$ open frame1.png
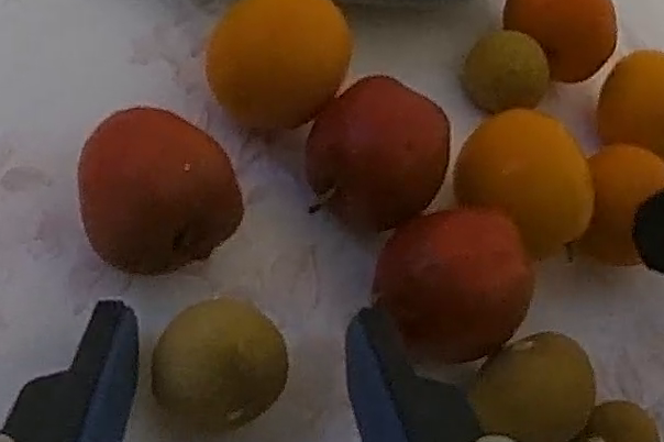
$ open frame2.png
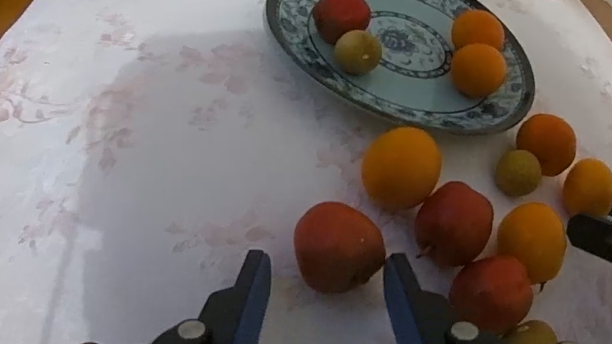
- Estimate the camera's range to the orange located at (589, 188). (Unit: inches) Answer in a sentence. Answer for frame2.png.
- The camera sees the orange located at (589, 188) at a depth of 6.0 inches.
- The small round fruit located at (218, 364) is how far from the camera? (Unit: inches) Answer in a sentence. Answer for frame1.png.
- The camera sees the small round fruit located at (218, 364) at a depth of 4.3 inches.
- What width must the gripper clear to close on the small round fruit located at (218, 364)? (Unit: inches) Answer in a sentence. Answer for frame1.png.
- To fit around the small round fruit located at (218, 364), the fingers should spread 1.0 inches.
